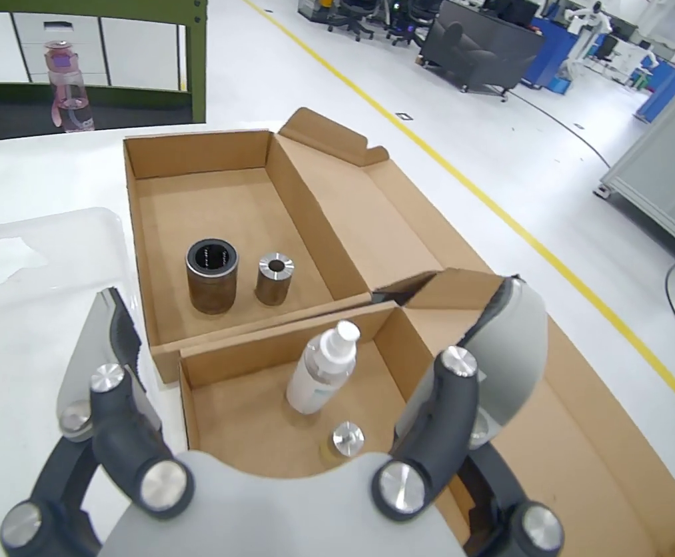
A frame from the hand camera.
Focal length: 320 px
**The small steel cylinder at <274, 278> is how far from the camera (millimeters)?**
335

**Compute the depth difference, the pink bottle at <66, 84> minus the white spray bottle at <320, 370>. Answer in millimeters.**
404

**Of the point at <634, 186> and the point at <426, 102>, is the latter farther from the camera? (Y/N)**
Y

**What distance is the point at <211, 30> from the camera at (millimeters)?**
2645

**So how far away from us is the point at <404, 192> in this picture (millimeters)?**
588

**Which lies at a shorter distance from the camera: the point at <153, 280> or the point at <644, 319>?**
point at <153, 280>

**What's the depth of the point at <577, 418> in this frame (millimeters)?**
398

